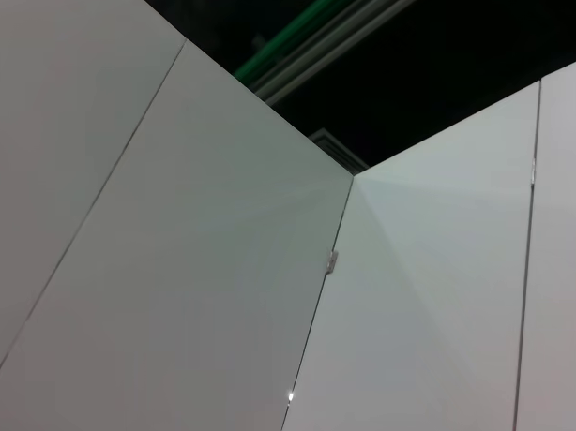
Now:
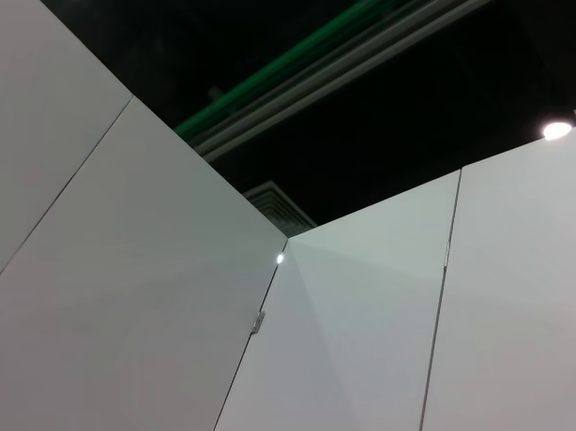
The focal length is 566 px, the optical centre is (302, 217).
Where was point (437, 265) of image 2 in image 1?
[523, 184]
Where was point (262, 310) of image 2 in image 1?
[334, 250]
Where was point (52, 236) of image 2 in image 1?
[125, 186]
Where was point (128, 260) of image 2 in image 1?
[200, 206]
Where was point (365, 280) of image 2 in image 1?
[443, 208]
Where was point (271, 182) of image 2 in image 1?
[324, 130]
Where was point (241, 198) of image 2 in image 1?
[304, 138]
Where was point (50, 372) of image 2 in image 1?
[138, 318]
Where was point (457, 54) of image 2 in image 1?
out of view
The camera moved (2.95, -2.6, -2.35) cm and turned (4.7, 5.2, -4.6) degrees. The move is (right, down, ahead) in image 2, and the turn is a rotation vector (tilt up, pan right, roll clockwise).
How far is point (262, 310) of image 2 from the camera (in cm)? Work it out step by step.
Same point in image 1: (334, 250)
Lens distortion: small
Corrected for the turn = (334, 250) rotated by (-4.7, -5.2, 4.6) degrees = (278, 297)
Shift in x = 278 − 262 = 16 px
Pixels from centre = 278 − 302 = -24 px
Depth = (focal length × move right − pixels from centre × move ahead) / shift = (566 × 2.95 − (-24) × (-2.35)) / 16 = (1669.7 − 56.4) / 16 = 1613.3 / 16 = 100.8 cm
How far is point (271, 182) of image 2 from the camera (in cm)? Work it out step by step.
Same point in image 1: (324, 130)
Lens distortion: small
Corrected for the turn = (324, 130) rotated by (-4.7, -5.2, 4.6) degrees = (278, 177)
Shift in x = 278 − 271 = 7 px, too small to triangulate
Estimated depth ≈ 305.4 cm
